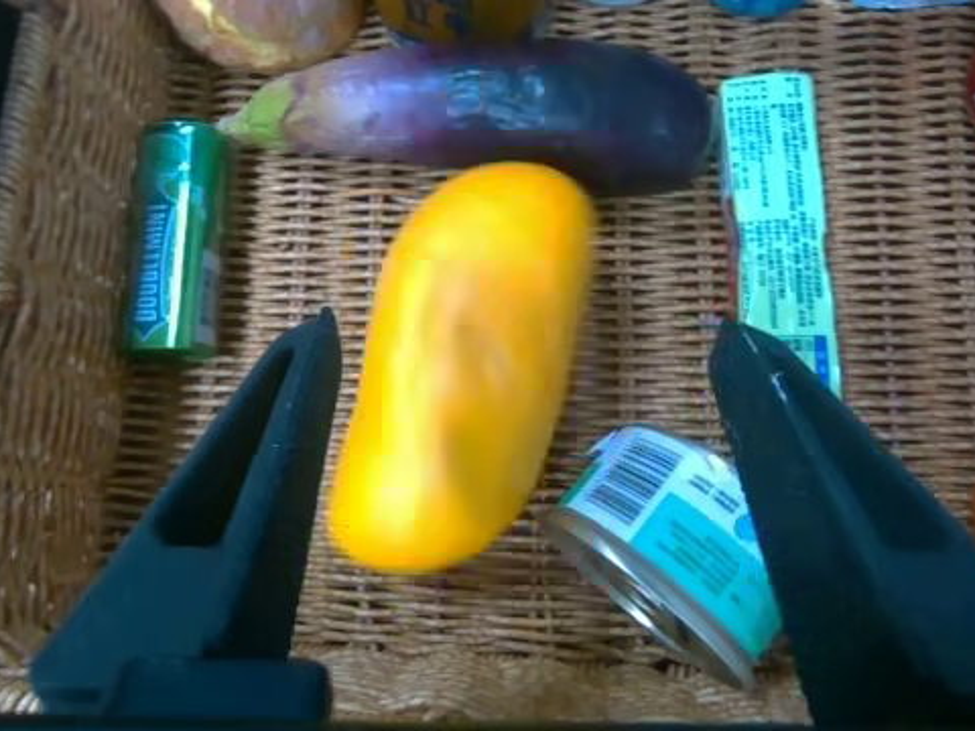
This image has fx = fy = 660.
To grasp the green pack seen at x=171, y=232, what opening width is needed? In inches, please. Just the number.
1.1
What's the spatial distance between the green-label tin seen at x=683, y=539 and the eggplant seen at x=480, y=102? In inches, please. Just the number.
5.6
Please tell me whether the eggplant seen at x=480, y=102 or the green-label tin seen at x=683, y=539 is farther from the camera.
eggplant
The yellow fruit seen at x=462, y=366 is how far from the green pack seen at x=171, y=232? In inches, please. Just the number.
4.9
